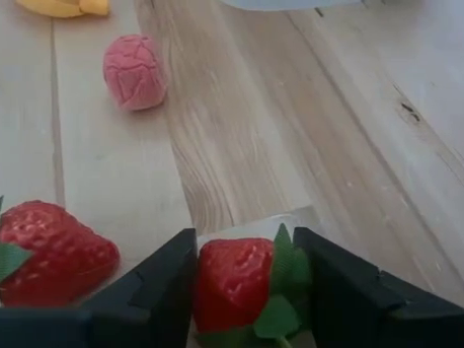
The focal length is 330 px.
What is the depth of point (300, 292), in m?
0.088
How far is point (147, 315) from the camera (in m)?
0.056
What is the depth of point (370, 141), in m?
0.133
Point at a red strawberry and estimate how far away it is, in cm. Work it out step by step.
Pixel: (231, 287)
Edges: (233, 239), (233, 327)
Apparent span = 327 - 239 = 88 px
True span ≈ 2.3 cm
Distance from the camera = focal length × true span / apparent span = 330 × 2.3 / 88 = 8.6 cm
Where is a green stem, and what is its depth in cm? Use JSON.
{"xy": [286, 346], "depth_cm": 9.1}
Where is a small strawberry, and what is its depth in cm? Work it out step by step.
Pixel: (254, 274)
Edges: (195, 290), (307, 295)
Apparent span = √((307 - 195)² + (295 - 290)²) = 112 px
True span ≈ 3.0 cm
Distance from the camera = focal length × true span / apparent span = 330 × 3.0 / 112 = 8.8 cm
